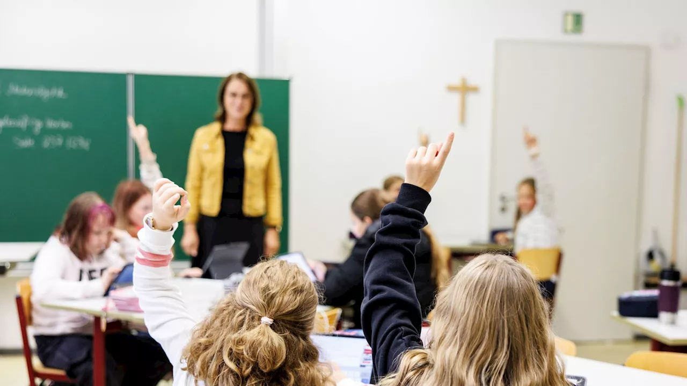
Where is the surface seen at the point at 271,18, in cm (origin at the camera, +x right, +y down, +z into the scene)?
(-54, -131, 453)

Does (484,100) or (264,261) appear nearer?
(264,261)

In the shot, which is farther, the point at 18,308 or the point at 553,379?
the point at 18,308

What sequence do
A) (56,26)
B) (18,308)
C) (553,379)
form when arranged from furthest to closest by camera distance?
(56,26)
(18,308)
(553,379)

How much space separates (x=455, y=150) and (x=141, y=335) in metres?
2.81

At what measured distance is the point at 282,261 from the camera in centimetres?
140

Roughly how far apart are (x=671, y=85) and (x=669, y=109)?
198 millimetres

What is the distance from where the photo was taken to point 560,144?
482cm

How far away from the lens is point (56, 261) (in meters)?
2.71

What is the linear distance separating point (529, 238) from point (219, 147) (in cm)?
224

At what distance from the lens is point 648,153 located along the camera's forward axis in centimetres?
493

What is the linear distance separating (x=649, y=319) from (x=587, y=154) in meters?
2.45

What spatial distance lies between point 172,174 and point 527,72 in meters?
2.84

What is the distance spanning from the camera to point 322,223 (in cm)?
469

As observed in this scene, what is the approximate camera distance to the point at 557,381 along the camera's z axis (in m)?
1.10

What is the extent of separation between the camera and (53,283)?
2.63 m

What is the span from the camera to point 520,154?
4.77 m

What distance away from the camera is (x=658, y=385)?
175 centimetres

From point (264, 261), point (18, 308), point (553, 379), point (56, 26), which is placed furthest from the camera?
point (56, 26)

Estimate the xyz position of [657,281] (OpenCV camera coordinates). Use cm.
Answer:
(248, 70, 477)

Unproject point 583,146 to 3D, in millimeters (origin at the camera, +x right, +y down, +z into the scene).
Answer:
(1928, -371, 4852)

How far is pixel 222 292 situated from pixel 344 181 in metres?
2.23

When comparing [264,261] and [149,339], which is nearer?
[264,261]
